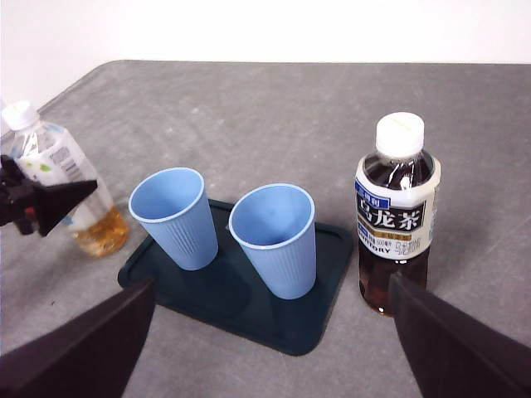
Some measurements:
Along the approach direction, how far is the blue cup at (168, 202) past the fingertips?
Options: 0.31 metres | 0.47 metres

0.31 metres

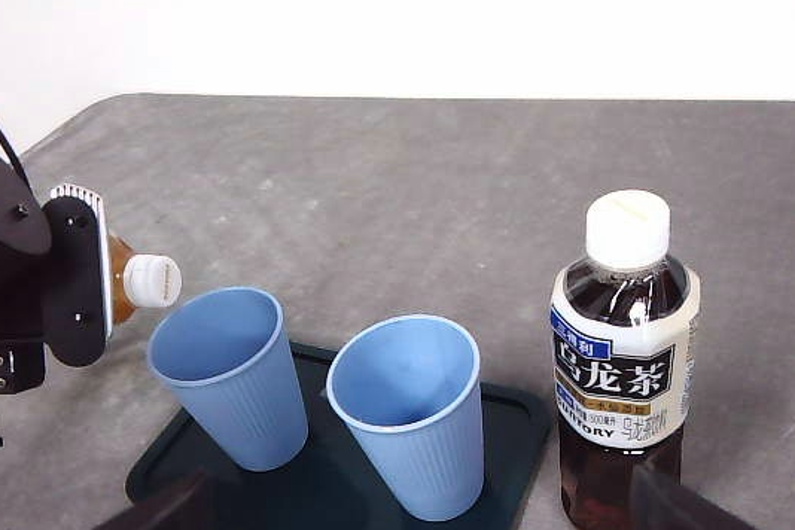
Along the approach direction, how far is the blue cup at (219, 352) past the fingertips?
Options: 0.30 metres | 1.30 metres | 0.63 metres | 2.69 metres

0.30 metres

